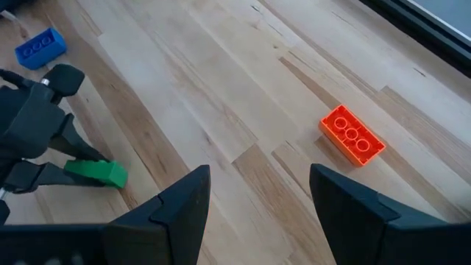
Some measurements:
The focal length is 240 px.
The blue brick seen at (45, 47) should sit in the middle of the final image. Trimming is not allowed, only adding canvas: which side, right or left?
left
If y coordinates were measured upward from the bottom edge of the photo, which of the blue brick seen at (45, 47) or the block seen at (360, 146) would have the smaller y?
the block
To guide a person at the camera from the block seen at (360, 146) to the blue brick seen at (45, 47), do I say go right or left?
left
